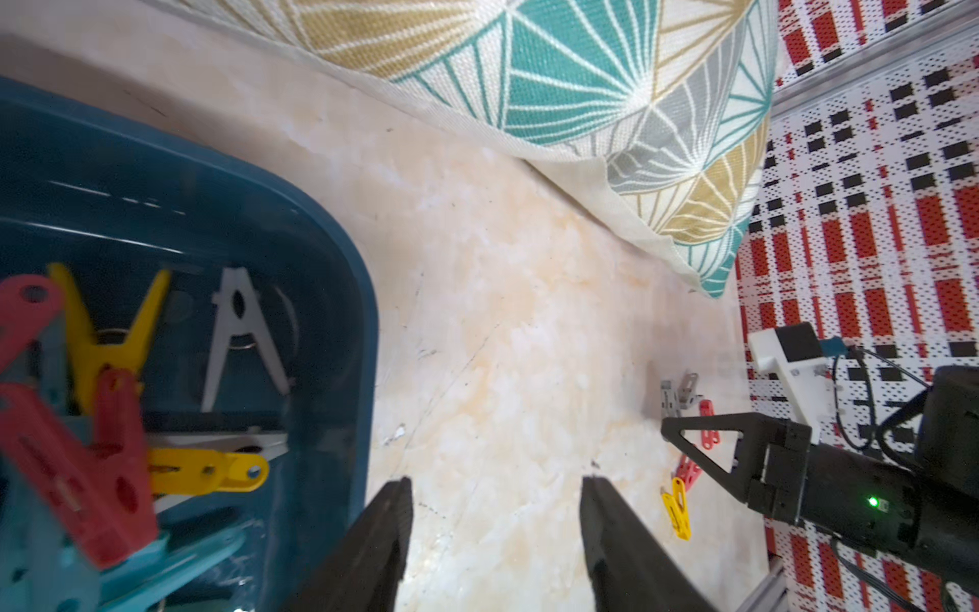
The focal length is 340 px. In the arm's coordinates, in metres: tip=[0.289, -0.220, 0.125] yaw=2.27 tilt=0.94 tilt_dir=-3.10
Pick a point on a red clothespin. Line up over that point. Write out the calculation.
Red clothespin: at (93, 483)
Spot straight below the gripper: (356, 444)
Offset right in the picture ≈ -0.088 m
Offset up in the picture ≈ 0.003 m
Picture right, in the arm's axes = (cos(yaw), sin(yaw)) = (cos(2.27), sin(2.27)) = (-0.644, 0.765)
Picture up, in the arm's axes = (-sin(yaw), cos(yaw)) = (-0.765, -0.644)
Move = offset right * picture right + offset up * picture up = -0.088 * (-0.644, 0.765) + 0.003 * (-0.765, -0.644) = (0.054, -0.069) m
Goal = tip + move = (0.289, -0.220) + (0.054, -0.069) = (0.343, -0.289) m
Distance to move = sqrt(0.054^2 + (-0.069)^2) = 0.088 m
Lined up already (within 0.02 m)? 0.088 >= 0.02, so no
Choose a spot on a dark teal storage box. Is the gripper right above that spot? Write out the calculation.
Dark teal storage box: at (120, 200)
Spot straight below the gripper: (356, 444)
Offset right in the picture ≈ -0.098 m
Offset up in the picture ≈ 0.087 m
Picture right, in the arm's axes = (cos(yaw), sin(yaw)) = (cos(2.27), sin(2.27)) = (-0.644, 0.765)
Picture up, in the arm's axes = (-sin(yaw), cos(yaw)) = (-0.765, -0.644)
Move = offset right * picture right + offset up * picture up = -0.098 * (-0.644, 0.765) + 0.087 * (-0.765, -0.644) = (-0.003, -0.131) m
Goal = tip + move = (0.289, -0.220) + (-0.003, -0.131) = (0.286, -0.351) m
Distance to move = sqrt((-0.003)^2 + (-0.131)^2) = 0.131 m
Lined up (within 0.02 m)? 0.131 >= 0.02, so no
